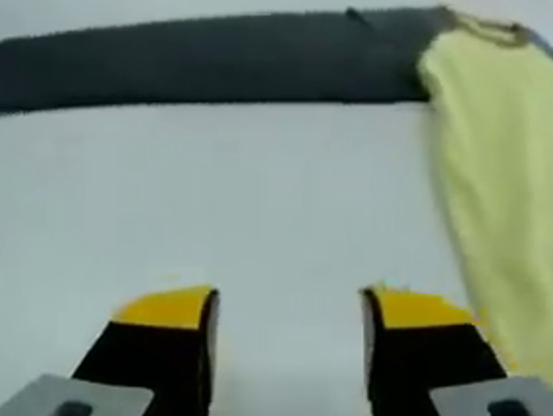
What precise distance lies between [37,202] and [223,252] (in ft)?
0.311

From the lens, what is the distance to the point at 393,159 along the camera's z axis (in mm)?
243

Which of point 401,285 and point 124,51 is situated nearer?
point 401,285

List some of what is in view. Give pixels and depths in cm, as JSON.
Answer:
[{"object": "white table", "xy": [39, 225], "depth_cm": 17.2}]

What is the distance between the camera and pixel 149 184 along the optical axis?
0.201m

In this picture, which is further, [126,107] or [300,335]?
[126,107]

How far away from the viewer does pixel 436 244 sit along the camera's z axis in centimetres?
20.5

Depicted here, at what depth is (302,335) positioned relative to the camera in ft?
0.542

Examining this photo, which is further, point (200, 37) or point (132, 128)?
point (200, 37)

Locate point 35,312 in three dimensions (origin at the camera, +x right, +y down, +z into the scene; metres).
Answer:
(-0.098, 0.049, 0.147)

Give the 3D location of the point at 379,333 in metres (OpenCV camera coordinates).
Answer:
(0.023, 0.030, 0.090)

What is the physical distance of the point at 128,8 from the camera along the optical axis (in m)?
0.313

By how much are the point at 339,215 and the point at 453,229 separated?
6.5 cm

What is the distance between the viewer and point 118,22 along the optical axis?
29.6cm

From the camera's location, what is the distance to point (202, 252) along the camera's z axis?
18.3 cm

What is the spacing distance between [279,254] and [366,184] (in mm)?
70

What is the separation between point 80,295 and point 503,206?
23.0 cm

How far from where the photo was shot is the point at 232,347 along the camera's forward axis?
15.7 centimetres
